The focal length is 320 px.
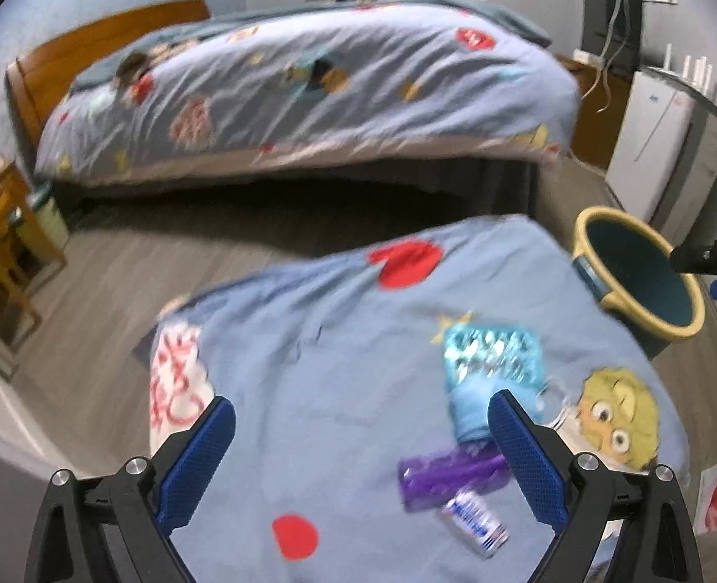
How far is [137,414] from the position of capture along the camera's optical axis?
1.547 ft

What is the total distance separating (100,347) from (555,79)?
1.08 metres

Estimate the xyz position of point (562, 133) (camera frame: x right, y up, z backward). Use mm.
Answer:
(305, 244, -362)

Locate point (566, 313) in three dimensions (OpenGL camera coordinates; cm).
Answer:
(23.3, -2.2, -30.0)

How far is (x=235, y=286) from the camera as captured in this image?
32.9 centimetres

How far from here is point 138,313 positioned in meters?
0.64

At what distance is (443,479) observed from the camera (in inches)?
7.32

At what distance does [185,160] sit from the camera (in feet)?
2.26

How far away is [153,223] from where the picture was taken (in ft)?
2.92

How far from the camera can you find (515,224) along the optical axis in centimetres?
40.1

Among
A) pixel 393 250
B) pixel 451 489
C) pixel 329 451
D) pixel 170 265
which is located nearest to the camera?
pixel 451 489

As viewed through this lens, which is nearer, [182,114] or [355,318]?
[355,318]

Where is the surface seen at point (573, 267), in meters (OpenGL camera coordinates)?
(0.276, 0.035, -0.339)

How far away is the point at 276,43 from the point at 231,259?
0.53 metres

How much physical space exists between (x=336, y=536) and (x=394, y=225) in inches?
27.88

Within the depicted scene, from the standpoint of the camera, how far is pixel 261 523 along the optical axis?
0.596 feet

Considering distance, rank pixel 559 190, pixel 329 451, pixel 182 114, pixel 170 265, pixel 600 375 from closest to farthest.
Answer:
pixel 329 451 → pixel 600 375 → pixel 182 114 → pixel 170 265 → pixel 559 190

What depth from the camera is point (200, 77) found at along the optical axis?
57.2 cm

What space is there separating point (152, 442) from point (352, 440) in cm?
18.5

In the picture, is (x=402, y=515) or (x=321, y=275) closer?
(x=402, y=515)

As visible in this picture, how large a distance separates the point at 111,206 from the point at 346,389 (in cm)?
140.4

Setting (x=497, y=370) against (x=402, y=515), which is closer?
(x=402, y=515)

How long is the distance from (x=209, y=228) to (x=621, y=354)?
0.96 m
